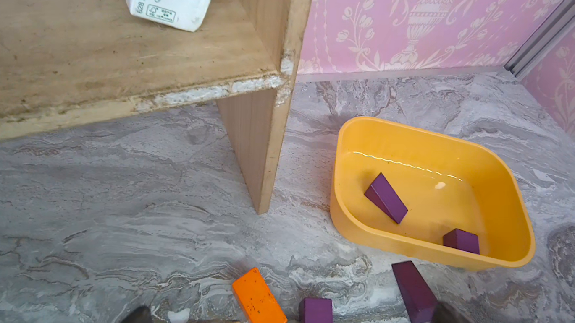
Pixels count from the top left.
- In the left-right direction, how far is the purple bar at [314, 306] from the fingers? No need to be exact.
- 2cm to the right
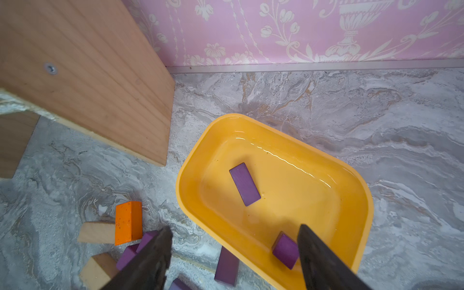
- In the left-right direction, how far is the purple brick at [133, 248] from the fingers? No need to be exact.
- 16cm to the left
